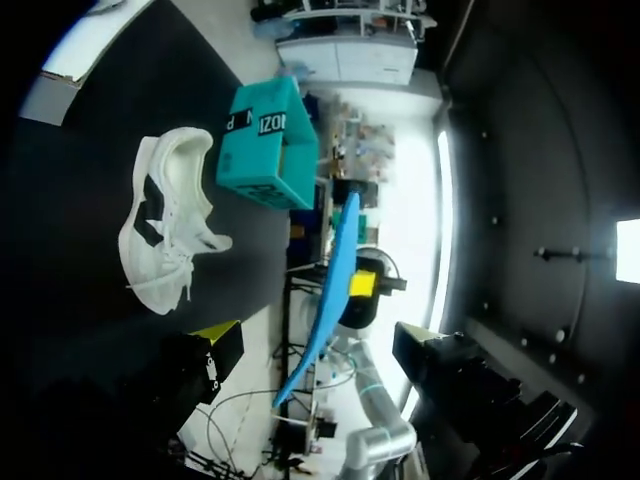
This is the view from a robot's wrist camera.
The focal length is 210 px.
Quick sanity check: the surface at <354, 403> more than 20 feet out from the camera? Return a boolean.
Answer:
False
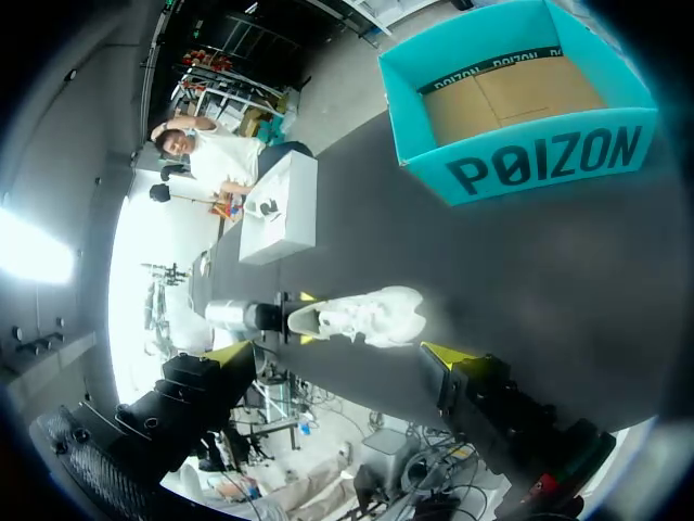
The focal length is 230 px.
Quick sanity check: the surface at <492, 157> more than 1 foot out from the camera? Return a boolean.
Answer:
False
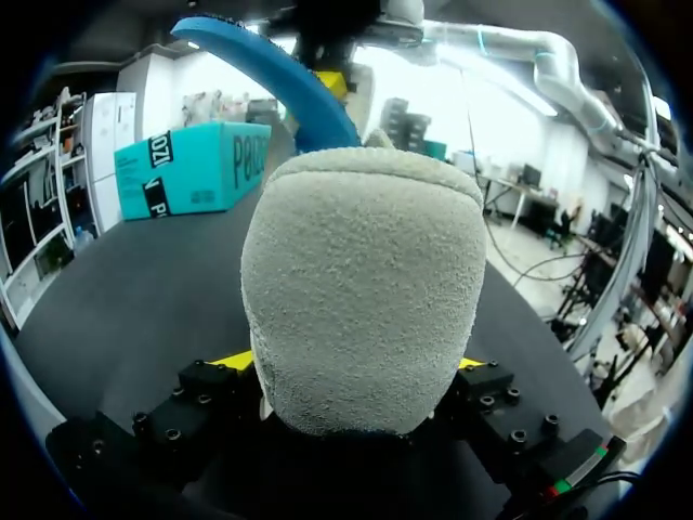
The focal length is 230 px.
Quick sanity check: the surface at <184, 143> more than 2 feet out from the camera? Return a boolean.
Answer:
False
